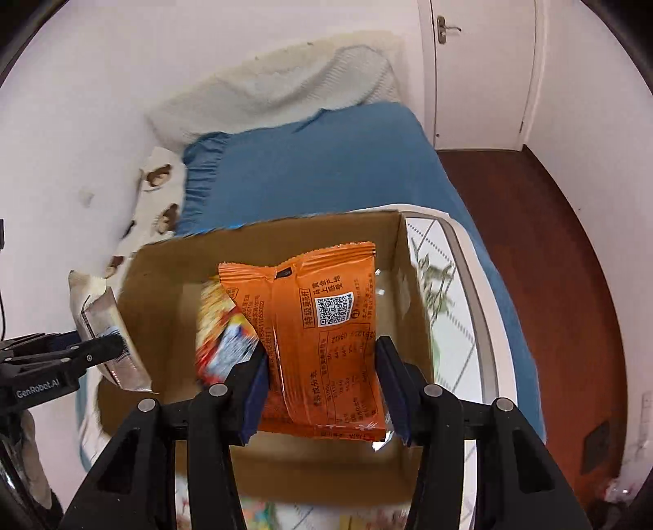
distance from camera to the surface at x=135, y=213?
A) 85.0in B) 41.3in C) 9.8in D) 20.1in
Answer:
B) 41.3in
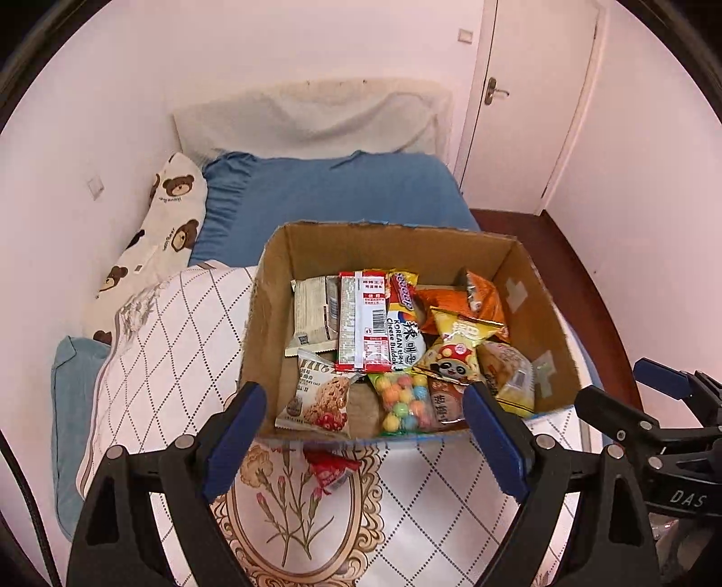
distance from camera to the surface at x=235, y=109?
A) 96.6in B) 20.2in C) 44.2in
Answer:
C) 44.2in
